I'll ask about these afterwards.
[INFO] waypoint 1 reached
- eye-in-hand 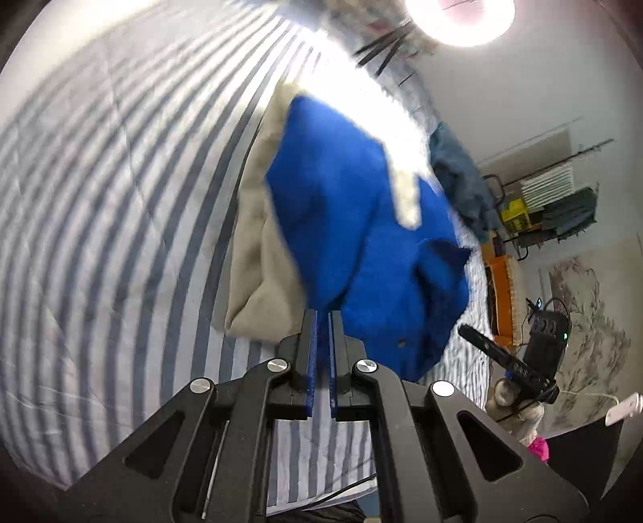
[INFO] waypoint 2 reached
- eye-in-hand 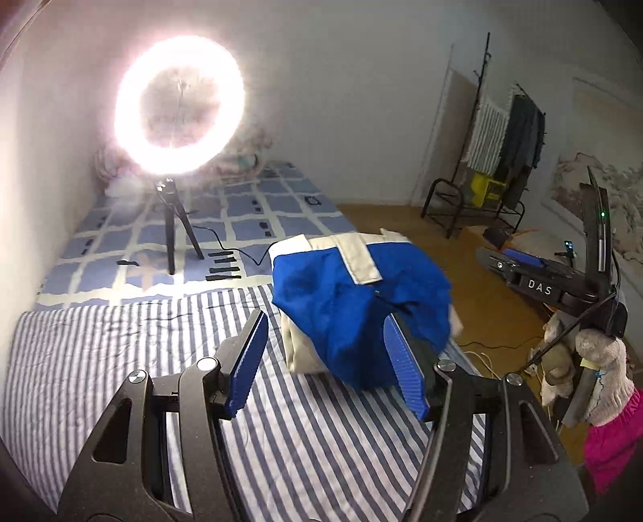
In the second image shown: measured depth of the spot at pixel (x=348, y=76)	1311 mm
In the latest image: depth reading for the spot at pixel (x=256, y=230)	709 mm
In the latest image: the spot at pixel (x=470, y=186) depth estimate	1875 mm
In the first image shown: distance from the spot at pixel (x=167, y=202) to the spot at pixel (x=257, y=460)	181 mm
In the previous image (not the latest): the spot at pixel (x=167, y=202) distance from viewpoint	159 mm
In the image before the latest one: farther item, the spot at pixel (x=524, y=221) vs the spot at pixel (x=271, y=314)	The spot at pixel (x=524, y=221)
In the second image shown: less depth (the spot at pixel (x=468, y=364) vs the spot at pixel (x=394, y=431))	The spot at pixel (x=394, y=431)
